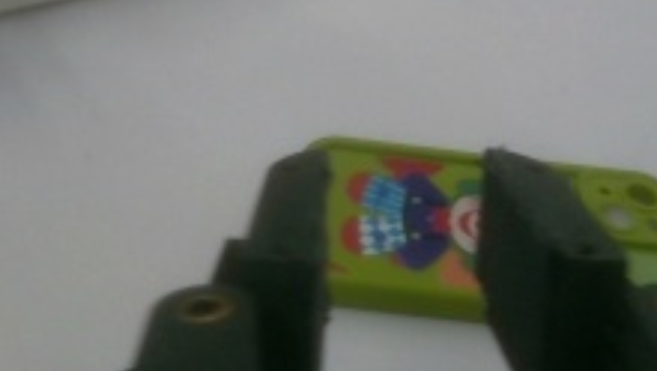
> Determine the distance from the point at column 401, row 112 to the point at column 117, row 249.
A: 2.7 in
B: 1.3 in
C: 5.5 in
C
> Guess how far the point at column 28, row 148 is from the lens.
A: 21.7 in
B: 10.8 in
C: 15.3 in
B
> Next: the point at column 117, row 249 or the point at column 401, row 112, which is closer to the camera?
A: the point at column 401, row 112
B: the point at column 117, row 249
B
